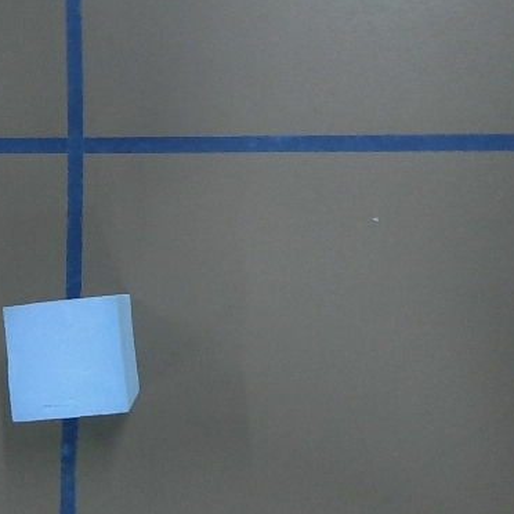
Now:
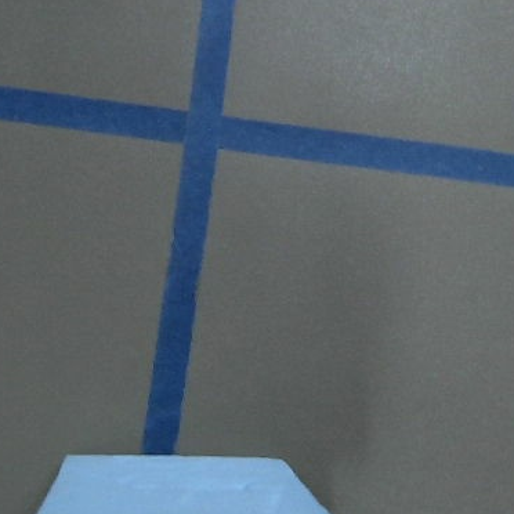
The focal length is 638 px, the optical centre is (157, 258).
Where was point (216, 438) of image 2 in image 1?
[98, 288]
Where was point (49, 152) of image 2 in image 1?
[6, 166]
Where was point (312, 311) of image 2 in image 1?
[136, 224]
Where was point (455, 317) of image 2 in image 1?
[203, 218]
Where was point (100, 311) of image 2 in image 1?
[38, 236]
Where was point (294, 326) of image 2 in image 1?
[128, 232]
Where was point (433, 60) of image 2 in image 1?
[181, 95]
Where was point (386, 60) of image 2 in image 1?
[158, 99]
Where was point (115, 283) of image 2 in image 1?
[43, 223]
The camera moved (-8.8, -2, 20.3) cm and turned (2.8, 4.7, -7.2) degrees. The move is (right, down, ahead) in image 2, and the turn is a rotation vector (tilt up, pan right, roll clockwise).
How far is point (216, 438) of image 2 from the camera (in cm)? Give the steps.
Match in image 1: (98, 288)
Lens distortion: small
Corrected for the turn = (98, 288) rotated by (-2.8, -4.7, 7.2) degrees = (39, 309)
Shift in x = 39 - 216 = -177 px
Pixels from centre = 39 - 157 = -118 px
Depth = (focal length * move right - pixels from centre * move ahead) / shift = (638 * (-8.8) - (-118) * 20.3) / (-177) = (-5614.4 - (-2395.4)) / (-177) = -3219 / (-177) = 18.2 cm
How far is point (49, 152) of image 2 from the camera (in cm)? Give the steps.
Match in image 1: (6, 166)
Lens distortion: small
Corrected for the turn = (6, 166) rotated by (-2.8, -4.7, 7.2) degrees = (-38, 174)
Shift in x = -38 - 49 = -87 px
Pixels from centre = -38 - 157 = -195 px
Depth = (focal length * move right - pixels from centre * move ahead) / shift = (638 * (-8.8) - (-195) * 20.3) / (-87) = (-5614.4 - (-3958.5)) / (-87) = -1655.9 / (-87) = 19.0 cm
